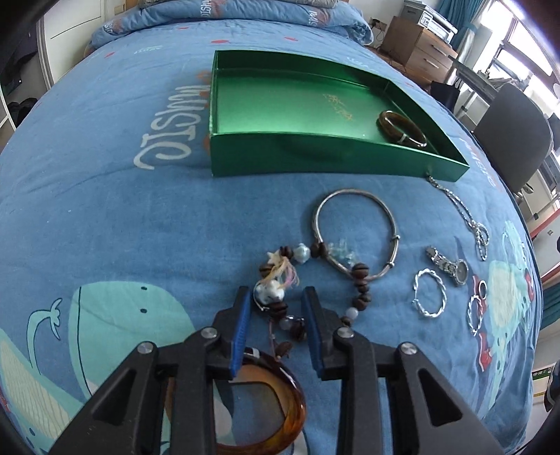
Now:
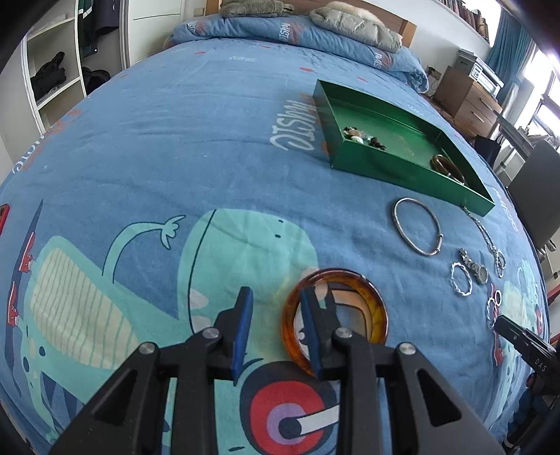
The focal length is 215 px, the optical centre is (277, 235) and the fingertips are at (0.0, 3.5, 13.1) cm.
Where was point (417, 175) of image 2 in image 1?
[354, 150]
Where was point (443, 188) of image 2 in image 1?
[397, 160]
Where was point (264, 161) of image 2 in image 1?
[124, 197]
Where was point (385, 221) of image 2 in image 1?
[300, 241]
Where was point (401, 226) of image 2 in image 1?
[327, 243]
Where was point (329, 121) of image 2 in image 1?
[209, 105]
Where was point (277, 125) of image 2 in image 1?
[150, 131]
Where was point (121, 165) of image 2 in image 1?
[18, 240]
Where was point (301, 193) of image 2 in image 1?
[167, 236]
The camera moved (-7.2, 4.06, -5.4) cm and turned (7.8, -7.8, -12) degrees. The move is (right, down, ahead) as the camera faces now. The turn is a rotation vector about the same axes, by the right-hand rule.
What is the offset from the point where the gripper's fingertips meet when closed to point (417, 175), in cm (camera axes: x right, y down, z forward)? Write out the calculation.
Same point in image 1: (354, 150)
Lens distortion: too large to triangulate
Estimated depth ≈ 19.4 cm
Right of the camera ≈ 15.4 cm
Down from the camera ≈ -6.7 cm
From the fingertips = (right, down, depth) − fingertips = (15.4, -6.7, 19.4) − (0.0, 3.5, 13.1) = (15.4, -10.2, 6.3) cm
Between the fingers? no
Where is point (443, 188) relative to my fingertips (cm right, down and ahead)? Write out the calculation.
Same point in image 1: (397, 160)
Lens distortion: too large to triangulate
Estimated depth ≈ 20.2 cm
Right of the camera ≈ 20.6 cm
Down from the camera ≈ -5.9 cm
From the fingertips = (right, down, depth) − fingertips = (20.6, -5.9, 20.2) − (0.0, 3.5, 13.1) = (20.6, -9.4, 7.1) cm
Between the fingers? no
